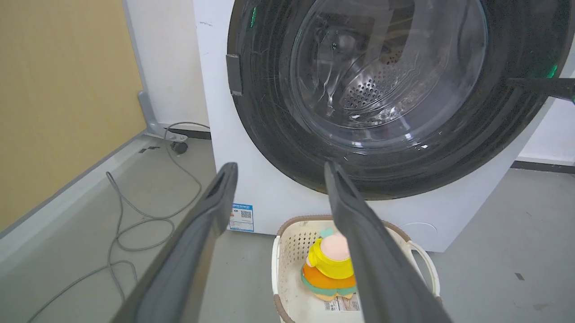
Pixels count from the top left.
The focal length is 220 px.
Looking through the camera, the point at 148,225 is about 26.0 inches away.
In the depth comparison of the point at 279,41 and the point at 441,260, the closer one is the point at 279,41.
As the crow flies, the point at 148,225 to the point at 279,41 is 25.6 inches.
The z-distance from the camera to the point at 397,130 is 17.4 inches.
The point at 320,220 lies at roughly 20.3 inches from the camera.
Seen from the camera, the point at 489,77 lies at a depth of 13.1 inches.
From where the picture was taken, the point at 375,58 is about 15.1 inches away.
